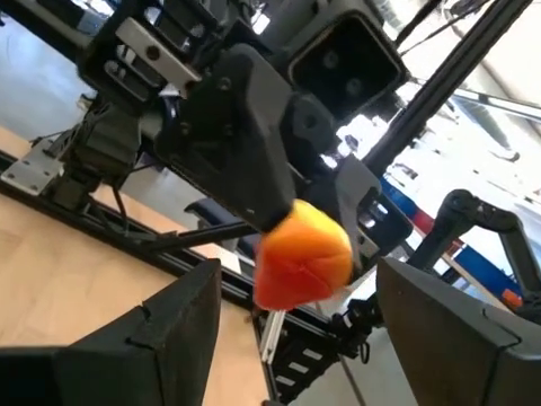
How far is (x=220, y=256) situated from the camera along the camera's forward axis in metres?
0.755

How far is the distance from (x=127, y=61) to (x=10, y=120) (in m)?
2.781

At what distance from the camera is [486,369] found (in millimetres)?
61

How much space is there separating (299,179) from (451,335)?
0.416 ft

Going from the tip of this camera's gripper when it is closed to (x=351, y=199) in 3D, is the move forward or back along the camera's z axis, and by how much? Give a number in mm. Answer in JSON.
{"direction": "forward", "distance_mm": 58}

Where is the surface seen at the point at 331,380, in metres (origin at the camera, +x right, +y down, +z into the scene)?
(0.400, 1.159, 2.367)

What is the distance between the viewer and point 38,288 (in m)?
0.404

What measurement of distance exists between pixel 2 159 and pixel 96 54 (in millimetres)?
478

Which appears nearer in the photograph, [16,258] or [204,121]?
[204,121]

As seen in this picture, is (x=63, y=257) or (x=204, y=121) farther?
(x=63, y=257)

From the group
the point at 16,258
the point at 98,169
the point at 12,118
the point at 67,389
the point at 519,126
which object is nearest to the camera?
the point at 67,389

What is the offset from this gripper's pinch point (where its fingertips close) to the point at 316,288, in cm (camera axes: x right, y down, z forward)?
(0.5, 0.4, -0.4)

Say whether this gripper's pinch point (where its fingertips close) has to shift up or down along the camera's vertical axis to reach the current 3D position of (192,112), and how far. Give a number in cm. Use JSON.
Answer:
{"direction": "up", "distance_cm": 5.7}

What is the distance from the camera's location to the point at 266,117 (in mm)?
140

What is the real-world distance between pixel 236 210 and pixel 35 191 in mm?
492

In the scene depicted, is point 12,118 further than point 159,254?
Yes

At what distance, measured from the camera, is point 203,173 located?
144 millimetres

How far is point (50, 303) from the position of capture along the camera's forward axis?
15.67 inches

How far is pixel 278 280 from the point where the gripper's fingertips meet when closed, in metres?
0.008

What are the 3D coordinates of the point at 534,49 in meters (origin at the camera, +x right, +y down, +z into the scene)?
(2.635, -1.535, 3.664)

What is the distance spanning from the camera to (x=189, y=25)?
15.9 centimetres

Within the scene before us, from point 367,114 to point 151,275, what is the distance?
1.500 feet

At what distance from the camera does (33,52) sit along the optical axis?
3571 mm

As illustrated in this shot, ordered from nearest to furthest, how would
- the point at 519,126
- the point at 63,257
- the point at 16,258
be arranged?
1. the point at 16,258
2. the point at 63,257
3. the point at 519,126

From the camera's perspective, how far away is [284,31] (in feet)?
0.712

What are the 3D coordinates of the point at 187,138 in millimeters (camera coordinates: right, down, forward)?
(-35, -27, 154)

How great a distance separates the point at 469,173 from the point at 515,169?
1.741ft
